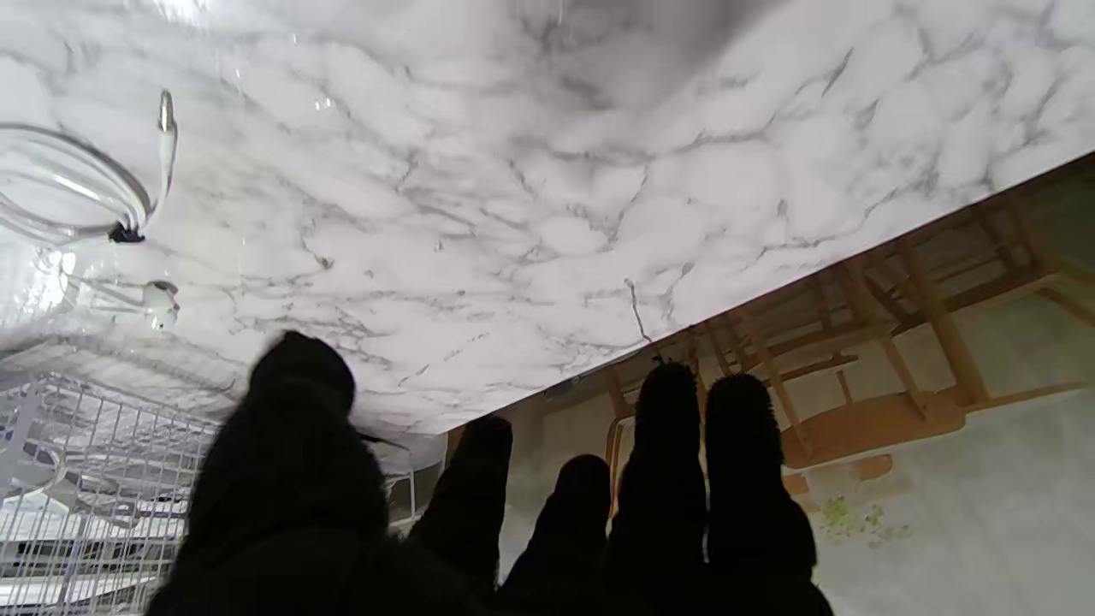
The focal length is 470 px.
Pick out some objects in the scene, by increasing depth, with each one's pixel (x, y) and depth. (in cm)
1. white coiled cable: [67, 167], 18.8 cm
2. white earphones: [159, 309], 28.0 cm
3. wooden chair: [989, 252], 53.7 cm

